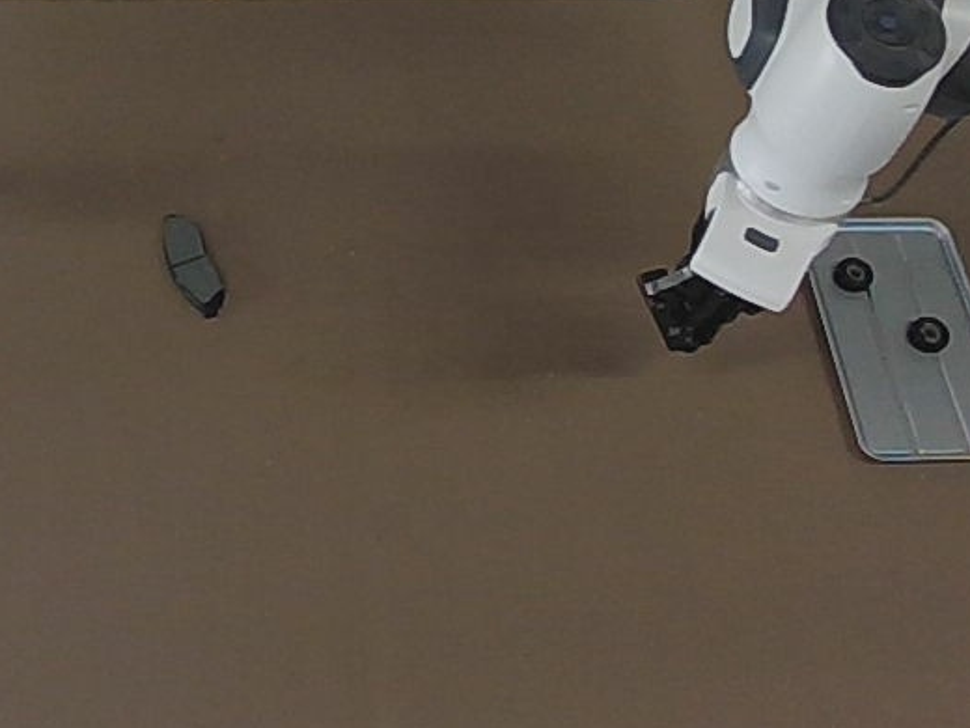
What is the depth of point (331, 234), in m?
1.061
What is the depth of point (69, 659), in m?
0.836
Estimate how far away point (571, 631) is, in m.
0.852
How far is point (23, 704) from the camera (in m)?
0.817
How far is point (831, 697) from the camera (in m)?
0.829
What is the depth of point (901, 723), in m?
0.819
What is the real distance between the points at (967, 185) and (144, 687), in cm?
87.0
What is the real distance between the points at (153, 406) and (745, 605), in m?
0.491
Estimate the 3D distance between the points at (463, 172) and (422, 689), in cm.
47.5
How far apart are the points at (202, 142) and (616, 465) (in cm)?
49.4
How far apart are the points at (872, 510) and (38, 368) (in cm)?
69.2
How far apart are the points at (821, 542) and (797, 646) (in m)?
0.088
